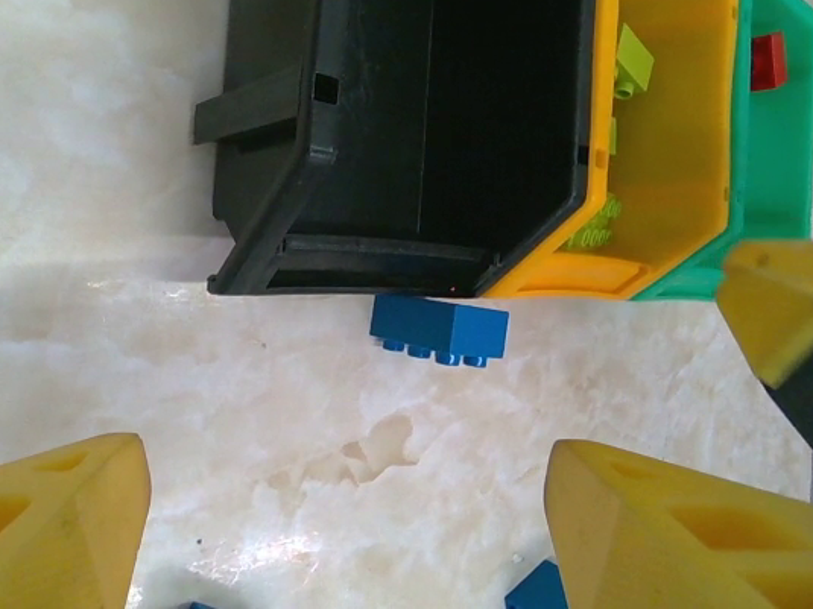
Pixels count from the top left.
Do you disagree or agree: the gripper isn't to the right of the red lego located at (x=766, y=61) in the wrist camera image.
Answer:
agree
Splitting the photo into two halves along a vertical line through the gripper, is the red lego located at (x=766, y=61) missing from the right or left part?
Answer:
left
